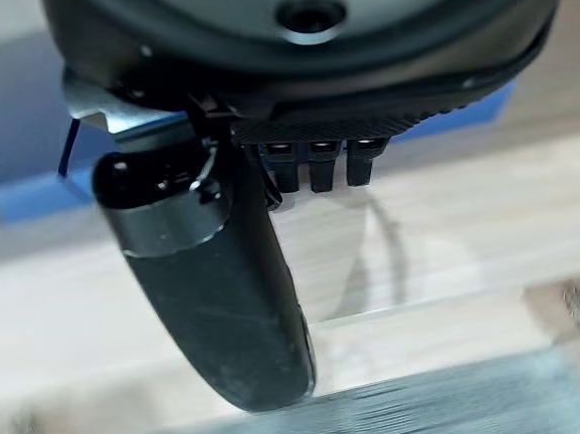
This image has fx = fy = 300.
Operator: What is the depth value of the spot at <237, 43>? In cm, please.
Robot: Maybe 4.5 centimeters.
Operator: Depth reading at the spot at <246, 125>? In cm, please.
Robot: That's 6.1 centimeters.
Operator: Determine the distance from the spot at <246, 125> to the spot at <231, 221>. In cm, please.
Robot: 2.0 centimeters or so.
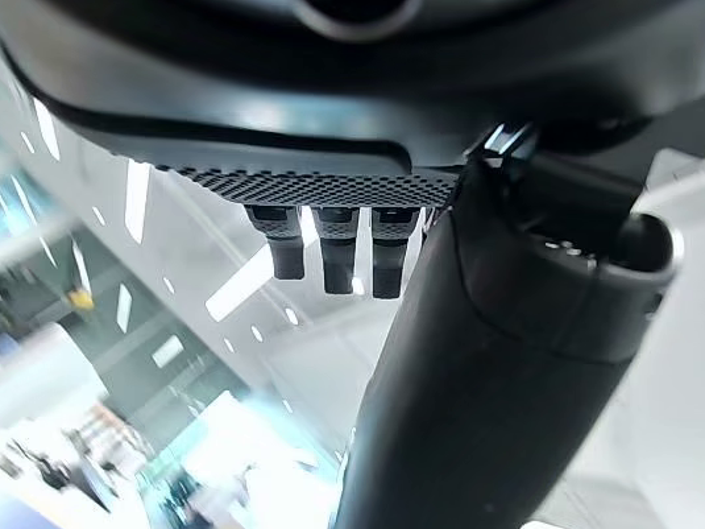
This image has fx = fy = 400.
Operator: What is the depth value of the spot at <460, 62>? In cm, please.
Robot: Maybe 4.7 centimeters.
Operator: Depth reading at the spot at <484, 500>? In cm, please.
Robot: That's 7.2 centimeters.
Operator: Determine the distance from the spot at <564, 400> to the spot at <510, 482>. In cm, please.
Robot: 2.0 centimeters or so.
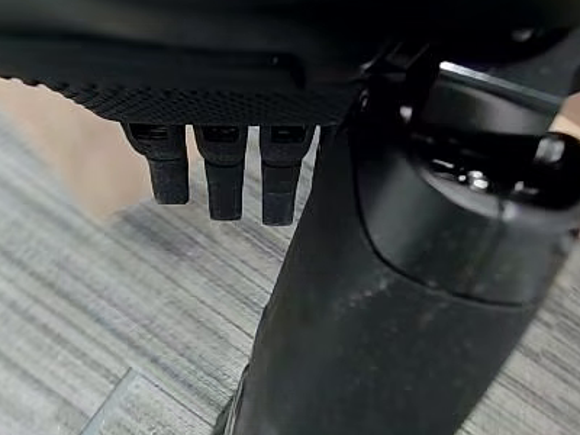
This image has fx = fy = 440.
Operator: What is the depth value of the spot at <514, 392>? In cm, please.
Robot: Maybe 60.3 centimeters.
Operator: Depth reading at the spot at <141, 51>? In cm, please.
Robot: That's 5.7 centimeters.
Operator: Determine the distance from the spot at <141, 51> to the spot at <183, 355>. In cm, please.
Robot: 54.0 centimeters or so.
